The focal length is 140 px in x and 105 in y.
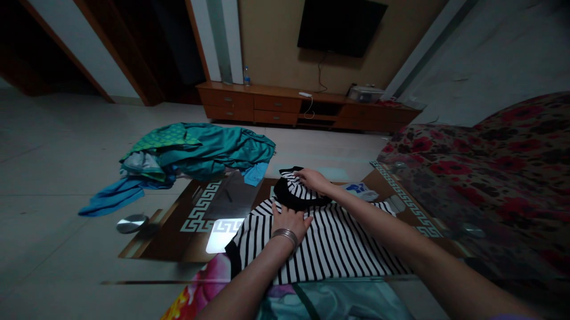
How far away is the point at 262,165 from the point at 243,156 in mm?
87

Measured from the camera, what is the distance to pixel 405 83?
67.61 inches

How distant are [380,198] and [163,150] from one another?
3.212ft

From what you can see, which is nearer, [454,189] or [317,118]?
[454,189]

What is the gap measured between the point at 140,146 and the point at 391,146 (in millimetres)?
1491

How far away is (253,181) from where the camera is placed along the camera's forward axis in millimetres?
464

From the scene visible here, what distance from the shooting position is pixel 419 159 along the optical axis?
906mm

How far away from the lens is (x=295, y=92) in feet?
5.335

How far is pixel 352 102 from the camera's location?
1.651m

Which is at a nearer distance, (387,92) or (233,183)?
(233,183)

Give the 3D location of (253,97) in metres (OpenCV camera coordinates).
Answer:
(-0.343, -0.908, 1.420)

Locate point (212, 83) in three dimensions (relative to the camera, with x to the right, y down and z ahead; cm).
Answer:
(-82.5, -119.3, 153.1)

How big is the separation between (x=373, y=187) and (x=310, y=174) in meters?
0.626

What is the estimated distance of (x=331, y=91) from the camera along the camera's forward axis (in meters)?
1.806

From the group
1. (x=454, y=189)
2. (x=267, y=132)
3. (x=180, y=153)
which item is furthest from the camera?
(x=267, y=132)

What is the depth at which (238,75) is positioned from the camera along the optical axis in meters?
1.531

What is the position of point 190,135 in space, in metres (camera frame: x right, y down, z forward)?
(-0.277, -0.112, 0.400)

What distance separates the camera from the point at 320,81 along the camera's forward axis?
1.689 m

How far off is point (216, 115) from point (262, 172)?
60.76 inches

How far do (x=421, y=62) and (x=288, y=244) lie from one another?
8.631 feet

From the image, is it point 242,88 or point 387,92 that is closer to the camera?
point 242,88

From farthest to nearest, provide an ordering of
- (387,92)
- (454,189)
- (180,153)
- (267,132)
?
(387,92)
(267,132)
(454,189)
(180,153)

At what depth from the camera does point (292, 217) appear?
35.0cm
